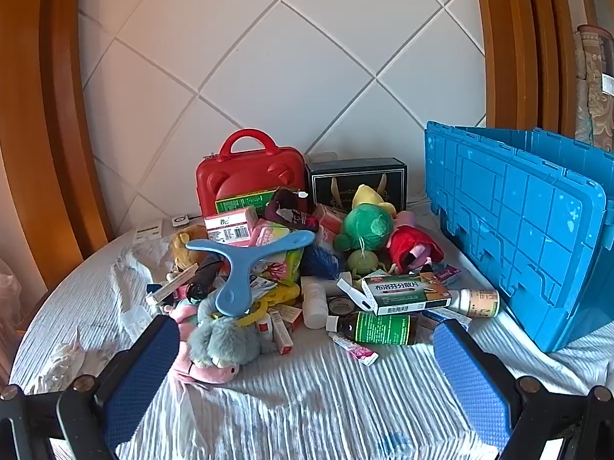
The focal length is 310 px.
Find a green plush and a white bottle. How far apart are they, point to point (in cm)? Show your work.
Green plush: pixel (367, 227), depth ≈ 63.4 cm
White bottle: pixel (314, 297), depth ≈ 53.5 cm
Difference across the image ≈ 16.9 cm
Depth difference = 63.4 − 53.5 = 9.9 cm
Distance = √(difference across the image² + depth difference²) = √(16.9² + 9.9²) = 19.6 cm
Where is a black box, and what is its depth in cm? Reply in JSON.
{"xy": [344, 173], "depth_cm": 79.6}
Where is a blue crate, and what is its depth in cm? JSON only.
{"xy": [552, 216], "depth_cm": 30.5}
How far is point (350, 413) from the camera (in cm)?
35.8
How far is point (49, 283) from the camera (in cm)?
95.2
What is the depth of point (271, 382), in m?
0.418
